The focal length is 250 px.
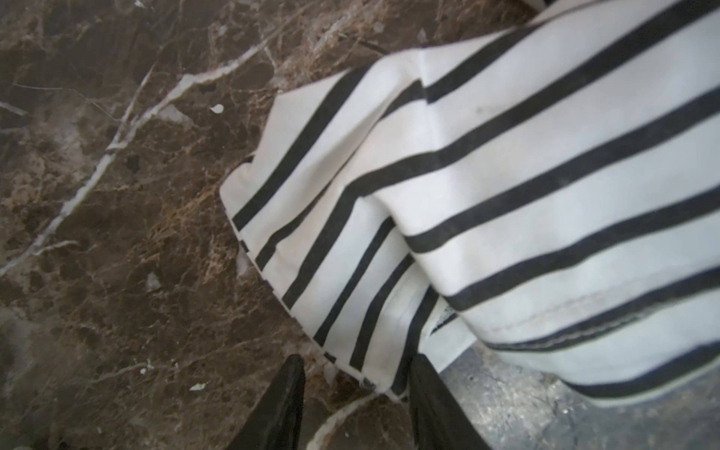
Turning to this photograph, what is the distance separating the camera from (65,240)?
0.412ft

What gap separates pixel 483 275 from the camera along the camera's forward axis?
6.4 centimetres

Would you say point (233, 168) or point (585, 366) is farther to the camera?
point (233, 168)

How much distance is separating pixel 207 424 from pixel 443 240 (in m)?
0.128

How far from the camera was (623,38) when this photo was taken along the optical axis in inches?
2.09

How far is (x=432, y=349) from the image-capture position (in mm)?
95

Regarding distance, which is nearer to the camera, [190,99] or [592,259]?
[592,259]

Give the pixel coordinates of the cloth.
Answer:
(384, 369)

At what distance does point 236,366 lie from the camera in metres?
0.112

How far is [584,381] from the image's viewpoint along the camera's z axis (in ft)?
0.221

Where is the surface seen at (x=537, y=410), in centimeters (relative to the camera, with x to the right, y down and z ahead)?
(7.0, 6.7, 9.8)

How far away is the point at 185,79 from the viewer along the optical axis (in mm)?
124

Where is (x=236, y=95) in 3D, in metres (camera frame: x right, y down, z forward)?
(-0.058, -0.058, 0.121)

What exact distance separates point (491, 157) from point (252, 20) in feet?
0.424

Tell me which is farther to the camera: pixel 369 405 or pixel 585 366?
pixel 369 405

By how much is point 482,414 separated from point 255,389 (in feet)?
0.311

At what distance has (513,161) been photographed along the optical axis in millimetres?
61

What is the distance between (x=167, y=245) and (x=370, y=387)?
0.110 metres
